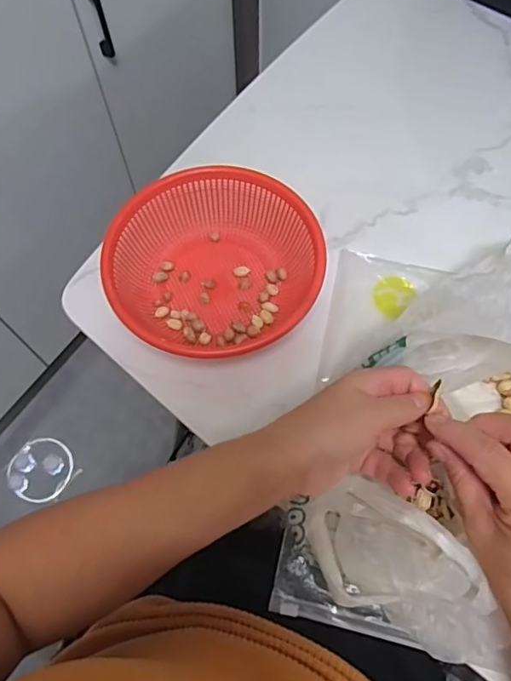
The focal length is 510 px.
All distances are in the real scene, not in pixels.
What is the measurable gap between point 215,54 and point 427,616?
1084mm

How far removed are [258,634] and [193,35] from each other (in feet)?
3.37

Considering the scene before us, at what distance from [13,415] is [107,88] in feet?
2.40

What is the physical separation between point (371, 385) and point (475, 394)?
5.06 inches

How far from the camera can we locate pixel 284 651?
13.21 inches

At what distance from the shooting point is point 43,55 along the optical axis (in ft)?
2.50

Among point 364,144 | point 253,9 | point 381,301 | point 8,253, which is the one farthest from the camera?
point 253,9

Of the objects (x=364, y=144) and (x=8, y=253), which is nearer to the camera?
(x=364, y=144)

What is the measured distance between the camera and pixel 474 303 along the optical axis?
359mm

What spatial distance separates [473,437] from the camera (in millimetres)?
301

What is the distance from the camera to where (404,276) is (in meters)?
0.46

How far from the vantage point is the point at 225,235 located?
48.3 cm

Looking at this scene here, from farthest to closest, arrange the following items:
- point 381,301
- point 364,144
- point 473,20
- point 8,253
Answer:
point 8,253
point 473,20
point 364,144
point 381,301

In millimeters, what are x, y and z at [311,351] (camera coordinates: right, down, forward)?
(48, 9, 441)

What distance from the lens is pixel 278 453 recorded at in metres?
0.31

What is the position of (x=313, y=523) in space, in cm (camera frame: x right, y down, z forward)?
(3.8, 12.1, 34.1)

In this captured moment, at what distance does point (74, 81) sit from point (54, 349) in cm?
56.8

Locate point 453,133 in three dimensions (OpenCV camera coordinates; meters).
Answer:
(0.211, -0.221, 0.546)

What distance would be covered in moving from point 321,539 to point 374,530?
0.04 m

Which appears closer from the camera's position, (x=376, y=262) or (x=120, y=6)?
(x=376, y=262)

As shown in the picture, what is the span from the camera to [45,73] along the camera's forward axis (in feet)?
2.57

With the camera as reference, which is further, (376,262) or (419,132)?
(419,132)

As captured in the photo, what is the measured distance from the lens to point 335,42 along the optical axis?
613mm
